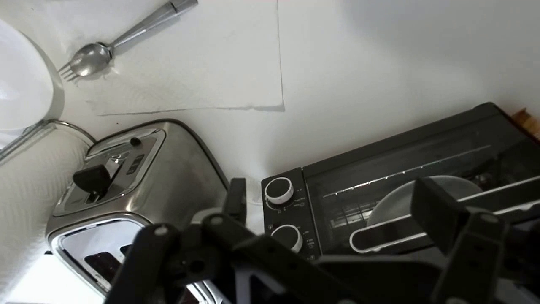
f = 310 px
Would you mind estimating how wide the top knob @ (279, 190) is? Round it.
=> approx. 4 cm
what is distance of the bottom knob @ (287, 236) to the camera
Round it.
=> approx. 39 cm
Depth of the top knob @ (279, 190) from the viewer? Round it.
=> approx. 45 cm
